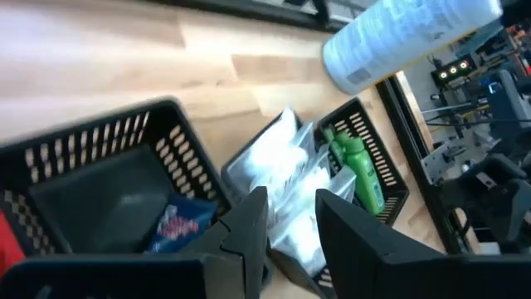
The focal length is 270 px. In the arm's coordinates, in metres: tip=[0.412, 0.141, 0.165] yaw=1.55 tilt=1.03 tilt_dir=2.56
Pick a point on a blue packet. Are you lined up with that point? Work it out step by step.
Blue packet: at (188, 213)
Where the gripper would land if it went straight down: (168, 236)
Gap right in the image ~ 0.012 m
Gap up in the image ~ 0.018 m
Image right, in the arm's axes = (cos(yaw), sin(yaw)) = (cos(1.55), sin(1.55)) = (0.021, 1.000)
Image up, in the arm's axes = (-sin(yaw), cos(yaw)) = (-1.000, 0.021)
Move = gap right * image right + gap up * image up = 0.012 * (0.021, 1.000) + 0.018 * (-1.000, 0.021) = (-0.018, 0.012) m
Target = tip + move = (0.412, 0.141) + (-0.018, 0.012) = (0.394, 0.153) m
Distance to move = sqrt((-0.018)**2 + 0.012**2) = 0.022 m
Lined up (within 0.02 m)? 0.022 >= 0.02, so no
